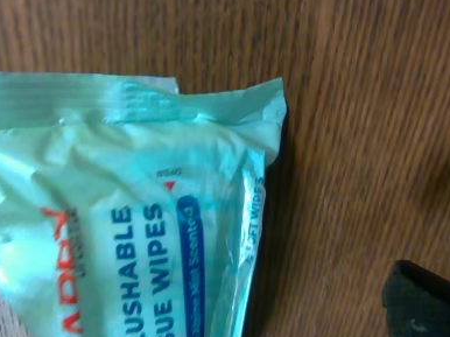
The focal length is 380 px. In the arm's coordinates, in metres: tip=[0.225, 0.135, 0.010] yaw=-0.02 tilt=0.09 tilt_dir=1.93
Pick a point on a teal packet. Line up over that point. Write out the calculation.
Teal packet: at (96, 169)
Going straight down, the gripper lands at: (200, 234)
Gap right in the image ≈ -0.019 m
Gap up in the image ≈ 0.037 m
Image right, in the arm's axes = (cos(yaw), sin(yaw)) = (cos(-0.02), sin(-0.02)) = (1.000, -0.020)
Image up, in the arm's axes = (-sin(yaw), cos(yaw)) = (0.020, 1.000)
Move = gap right · image right + gap up · image up = -0.019 · (1.000, -0.020) + 0.037 · (0.020, 1.000) = (-0.018, 0.037) m
Target = tip + move = (0.225, 0.135) + (-0.018, 0.037) = (0.207, 0.172) m
Length of the move = √((-0.018)² + 0.037²) = 0.041 m
Lined up before moving (within 0.02 m)? 0.041 ≥ 0.02, so no
